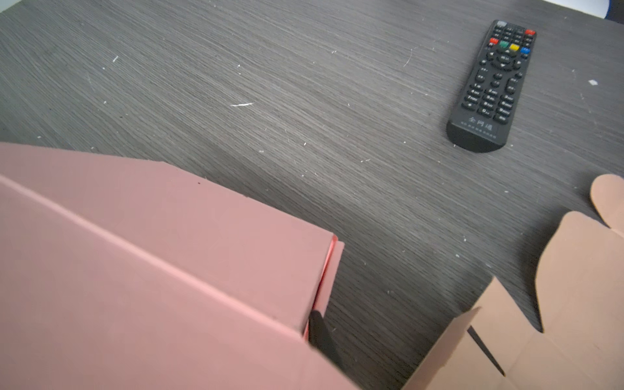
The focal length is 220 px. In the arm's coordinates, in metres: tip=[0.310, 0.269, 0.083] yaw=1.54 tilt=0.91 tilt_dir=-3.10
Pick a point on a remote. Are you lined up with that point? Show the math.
Remote: at (482, 117)
Spot straight below the gripper: (295, 321)
Error right in the image: about 0.156 m
Error up in the image: about 0.140 m
Image right, in the arm's axes = (cos(yaw), sin(yaw)) = (cos(1.54), sin(1.54)) = (0.031, 1.000)
Image up, in the arm's axes = (-sin(yaw), cos(yaw)) = (-1.000, 0.031)
Move = error right * image right + error up * image up = 0.156 * (0.031, 1.000) + 0.140 * (-1.000, 0.031) = (-0.135, 0.160) m
Target = tip + move = (0.310, 0.269) + (-0.135, 0.160) = (0.175, 0.429) m
Length of the move = sqrt((-0.135)^2 + 0.160^2) = 0.209 m
Lined up (within 0.02 m)? 0.209 >= 0.02, so no
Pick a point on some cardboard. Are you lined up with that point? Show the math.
Cardboard: at (451, 369)
Spot straight below the gripper: (295, 321)
Error right in the image: about 0.096 m
Error up in the image: about -0.030 m
Image right, in the arm's axes = (cos(yaw), sin(yaw)) = (cos(1.54), sin(1.54)) = (0.031, 1.000)
Image up, in the arm's axes = (-sin(yaw), cos(yaw)) = (-1.000, 0.031)
Move = error right * image right + error up * image up = 0.096 * (0.031, 1.000) + (-0.030) * (-1.000, 0.031) = (0.033, 0.095) m
Target = tip + move = (0.310, 0.269) + (0.033, 0.095) = (0.343, 0.364) m
Length of the move = sqrt(0.033^2 + 0.095^2) = 0.101 m
Lined up (within 0.02 m)? 0.101 >= 0.02, so no
